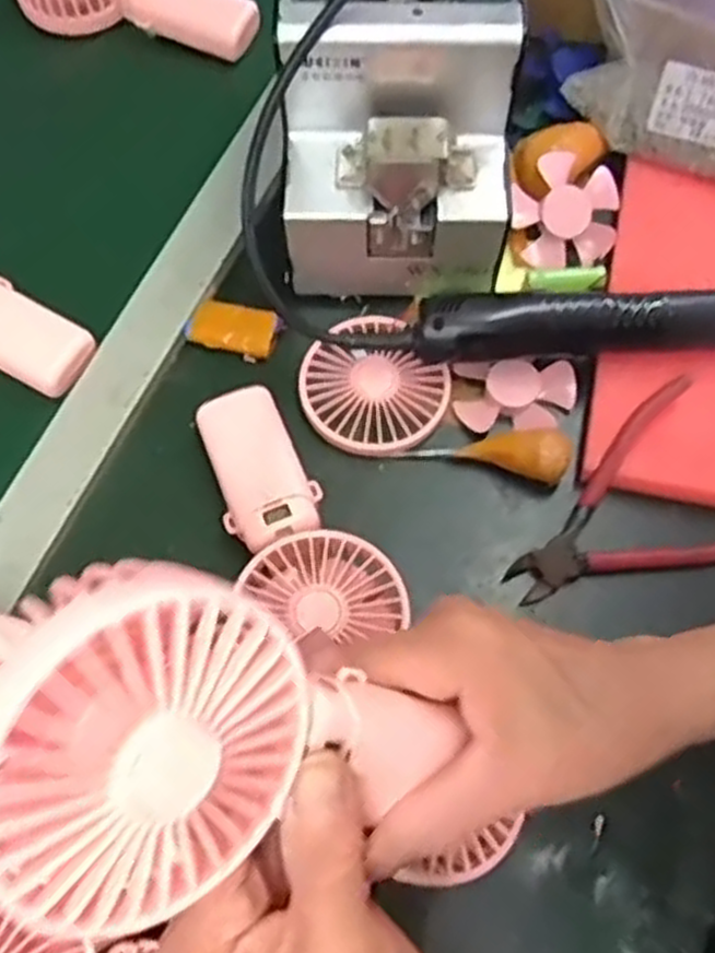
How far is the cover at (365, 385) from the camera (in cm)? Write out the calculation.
Opposite edges: (297, 385), (451, 385)
Physical size ≈ 9.2 cm
Apparent size = 451 - 297 = 154 px
Focal length ≈ 840 px
Depth = focal length × physical size / apparent size = 840 × 9.2 / 154 = 50.2 cm
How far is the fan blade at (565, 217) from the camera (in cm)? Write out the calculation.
Opposite edges: (562, 150), (562, 269)
Physical size ≈ 7.6 cm
Apparent size = 269 - 150 = 119 px
Depth = focal length × physical size / apparent size = 840 × 7.6 / 119 = 53.6 cm
